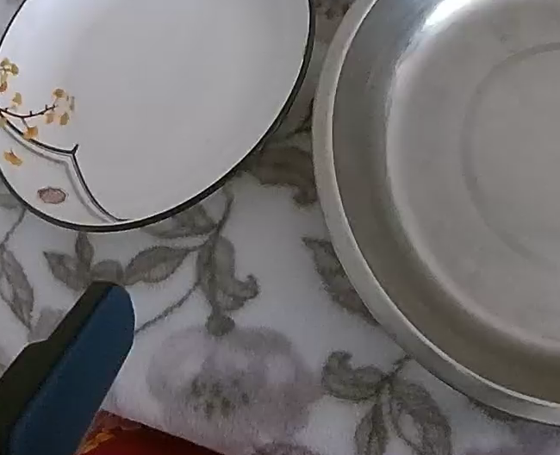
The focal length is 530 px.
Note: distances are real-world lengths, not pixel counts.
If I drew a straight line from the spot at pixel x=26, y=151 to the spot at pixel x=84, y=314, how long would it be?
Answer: That's roughly 0.193 m.
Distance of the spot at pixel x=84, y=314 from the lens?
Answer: 0.097 m, roughly.
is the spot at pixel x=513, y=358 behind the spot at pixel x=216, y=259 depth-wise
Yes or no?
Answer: no
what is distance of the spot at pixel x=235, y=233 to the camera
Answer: I'd say 0.236 m.
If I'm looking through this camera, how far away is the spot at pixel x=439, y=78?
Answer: About 0.230 m.
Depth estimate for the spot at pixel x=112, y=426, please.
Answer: It's about 0.234 m away.
